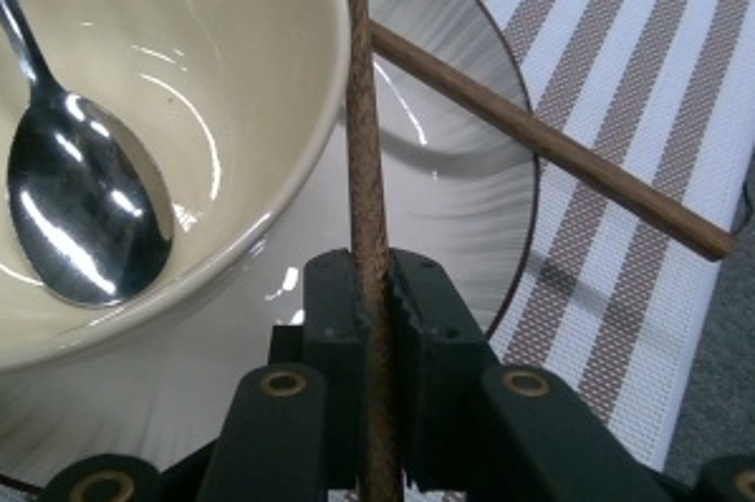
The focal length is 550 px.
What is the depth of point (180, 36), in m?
0.147
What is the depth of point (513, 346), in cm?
15.8
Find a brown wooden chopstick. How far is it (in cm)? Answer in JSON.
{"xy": [559, 150], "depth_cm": 13.7}
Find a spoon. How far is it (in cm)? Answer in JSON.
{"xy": [87, 195], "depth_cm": 11.8}
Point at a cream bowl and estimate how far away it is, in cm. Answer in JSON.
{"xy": [200, 44], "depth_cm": 14.5}
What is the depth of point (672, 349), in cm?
16.3
